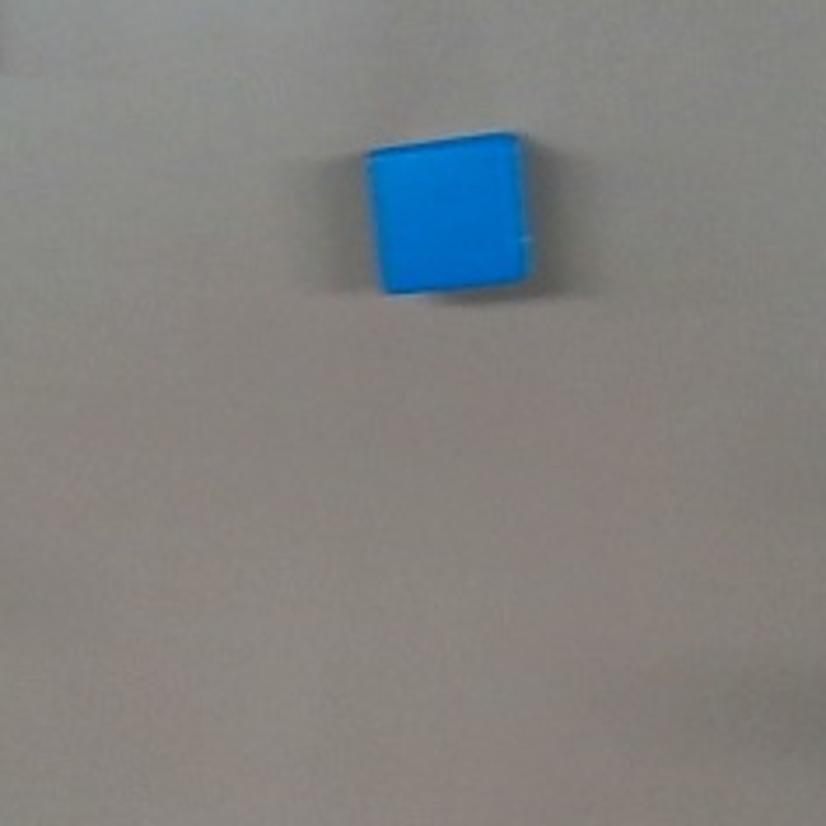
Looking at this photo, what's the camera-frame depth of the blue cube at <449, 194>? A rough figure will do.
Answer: 46cm
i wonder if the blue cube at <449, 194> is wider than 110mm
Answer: no
